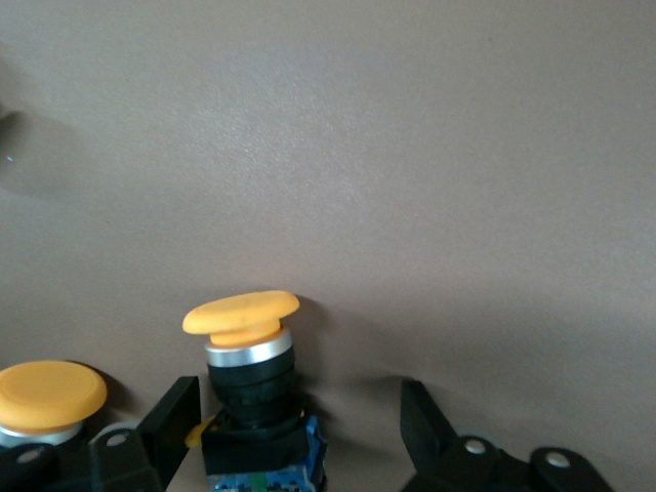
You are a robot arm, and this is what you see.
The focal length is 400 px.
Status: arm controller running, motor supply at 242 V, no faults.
1. How far does point (336, 347) lie from the point of view of this shot, in inches? Just the number.
5.9
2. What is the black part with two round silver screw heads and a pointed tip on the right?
A gripper finger
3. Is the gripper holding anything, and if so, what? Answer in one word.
Unclear
4. What's the range from the camera to the yellow button at pixel (252, 374), in inches? Just the number.
4.8
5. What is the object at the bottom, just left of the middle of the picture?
It is a push button switch with a yellow mushroom-shaped cap.
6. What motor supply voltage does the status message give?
The motor supply is at 242 V.
